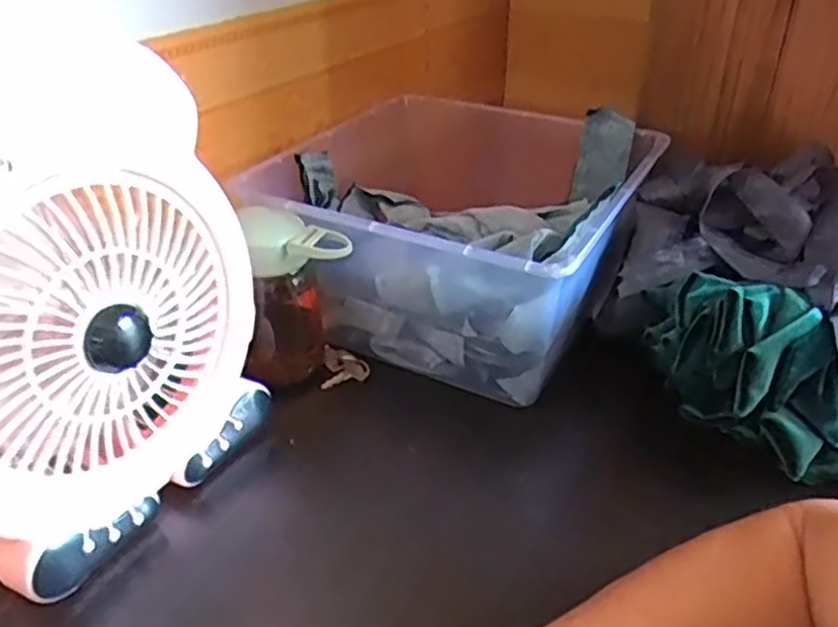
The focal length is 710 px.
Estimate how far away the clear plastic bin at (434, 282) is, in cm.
67.8
